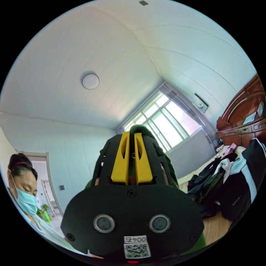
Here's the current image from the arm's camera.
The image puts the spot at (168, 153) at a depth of 8 feet.
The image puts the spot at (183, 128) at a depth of 8 feet.
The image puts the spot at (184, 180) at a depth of 4 feet.
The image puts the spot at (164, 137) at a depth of 9 feet.
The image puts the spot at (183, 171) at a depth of 7 feet.
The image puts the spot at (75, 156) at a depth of 6 feet.
